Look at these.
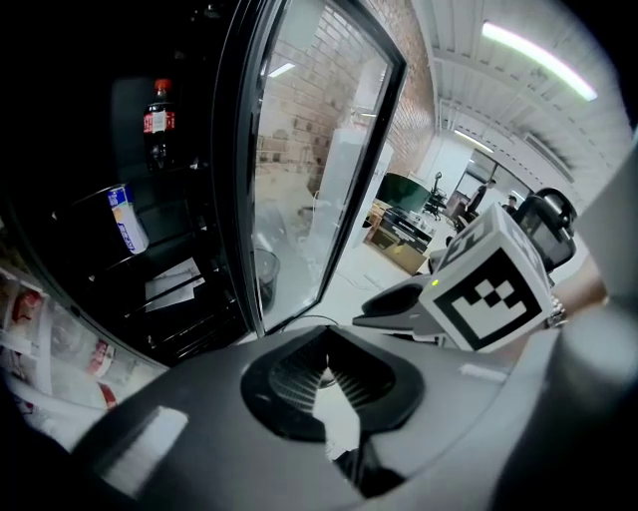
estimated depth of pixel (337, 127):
27.6 cm.
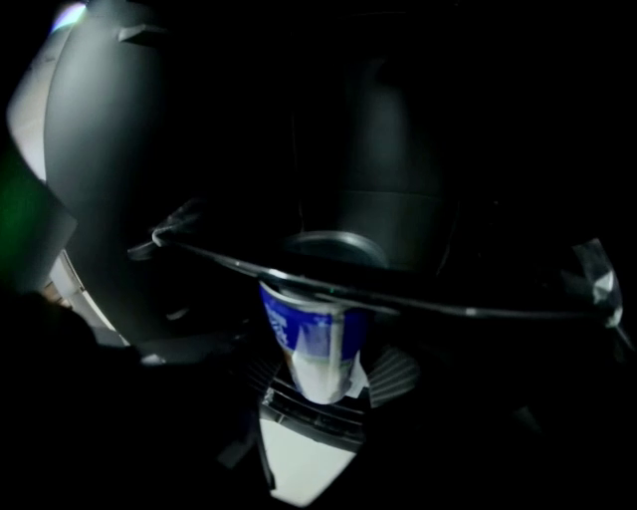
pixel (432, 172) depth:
17.4 cm.
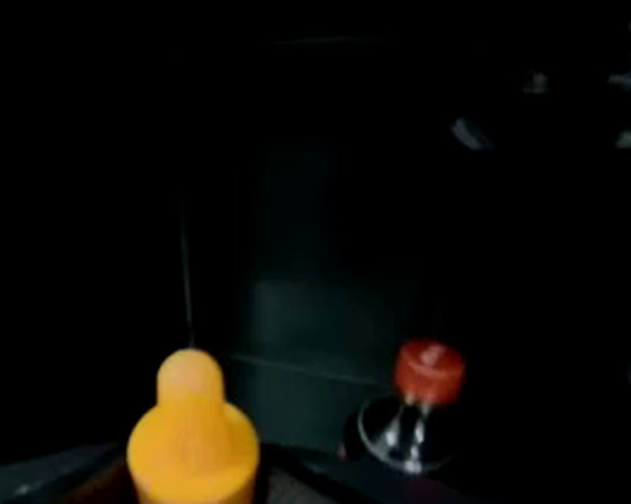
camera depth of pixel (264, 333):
40.6 cm.
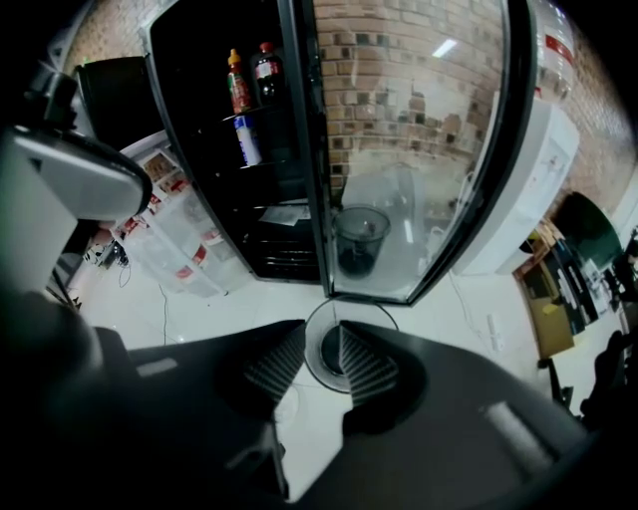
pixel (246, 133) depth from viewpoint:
30.2 cm.
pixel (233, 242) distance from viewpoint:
52.2 cm.
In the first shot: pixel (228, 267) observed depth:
32.0 cm.
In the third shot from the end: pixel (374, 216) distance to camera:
24.1 cm.
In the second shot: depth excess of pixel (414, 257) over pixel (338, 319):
19.2 cm.
